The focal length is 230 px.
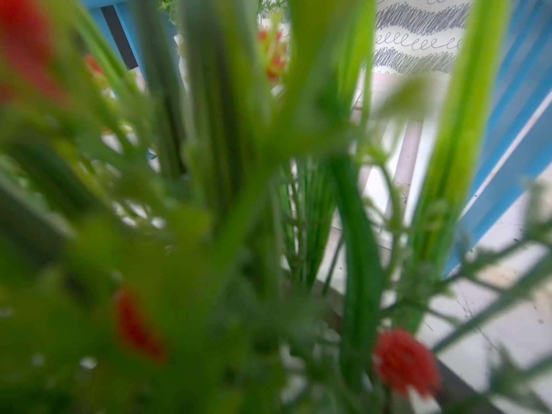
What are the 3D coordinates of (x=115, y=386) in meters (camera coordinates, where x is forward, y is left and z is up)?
(0.047, 0.034, -0.035)

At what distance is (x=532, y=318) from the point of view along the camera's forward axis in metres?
0.145

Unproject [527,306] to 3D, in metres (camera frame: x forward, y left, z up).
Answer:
(0.149, -0.150, -0.055)

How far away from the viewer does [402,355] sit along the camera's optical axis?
8.3 centimetres

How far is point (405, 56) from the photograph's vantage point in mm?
391

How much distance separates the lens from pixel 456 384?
6.6 centimetres

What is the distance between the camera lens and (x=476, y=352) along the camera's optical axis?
133 millimetres

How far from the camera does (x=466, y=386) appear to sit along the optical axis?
0.215 feet

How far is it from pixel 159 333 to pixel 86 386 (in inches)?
0.79

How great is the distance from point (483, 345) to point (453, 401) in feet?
0.336

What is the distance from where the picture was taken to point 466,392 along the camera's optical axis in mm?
64

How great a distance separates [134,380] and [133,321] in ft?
0.040

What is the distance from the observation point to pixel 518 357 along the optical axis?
132mm

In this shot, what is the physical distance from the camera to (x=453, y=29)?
0.349m

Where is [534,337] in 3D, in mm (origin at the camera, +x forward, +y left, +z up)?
(138, -142, -67)
